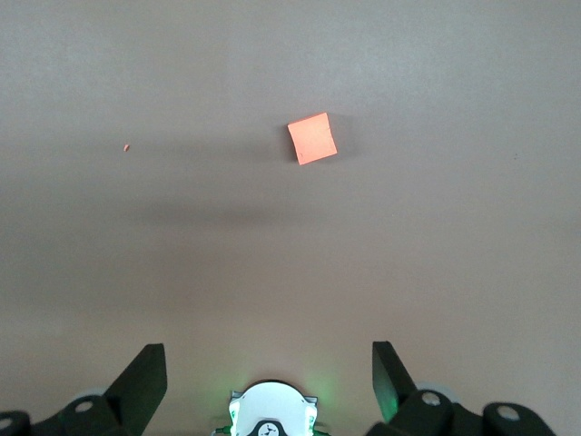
- offset to the small matte orange foam cube, gripper frame: right: 44 mm, up: 144 mm, forward: 397 mm
